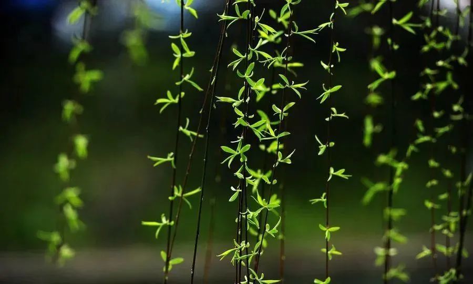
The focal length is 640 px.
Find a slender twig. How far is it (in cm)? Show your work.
Location: (207, 130)
Edges: (190, 282), (228, 0)
Size in pixels = sqrt((228 - 190)^2 + (282 - 0)^2) = 285 px
Real size: about 26.4 cm
Depth = focal length * real size / size in pixels = 640 * 26.4 / 285 = 59.3 cm
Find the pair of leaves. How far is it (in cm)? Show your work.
Location: (158, 224)
Edges: (142, 224), (173, 222)
Size in pixels = sqrt((173 - 142)^2 + (224 - 222)^2) = 31 px
Real size: about 3.1 cm
Depth = focal length * real size / size in pixels = 640 * 3.1 / 31 = 64.0 cm
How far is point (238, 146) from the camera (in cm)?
55.7
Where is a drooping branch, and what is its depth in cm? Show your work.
Location: (277, 142)
Edges: (256, 272), (292, 11)
Size in pixels = sqrt((292 - 256)^2 + (272 - 11)^2) = 263 px
Real size: about 24.7 cm
Depth = focal length * real size / size in pixels = 640 * 24.7 / 263 = 60.1 cm
